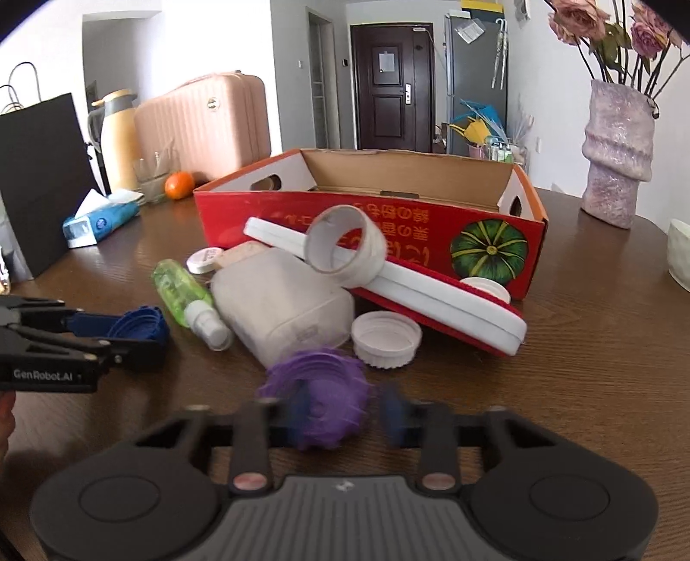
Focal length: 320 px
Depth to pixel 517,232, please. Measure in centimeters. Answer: 20.0 cm.
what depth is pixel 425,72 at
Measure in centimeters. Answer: 342.3 cm.
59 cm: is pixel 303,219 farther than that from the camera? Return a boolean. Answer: False
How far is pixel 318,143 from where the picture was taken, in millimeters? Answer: 3385 mm.
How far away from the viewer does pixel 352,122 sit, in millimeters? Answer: 4099 mm.
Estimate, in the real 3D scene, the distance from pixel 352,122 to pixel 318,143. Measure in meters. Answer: 1.143 m.
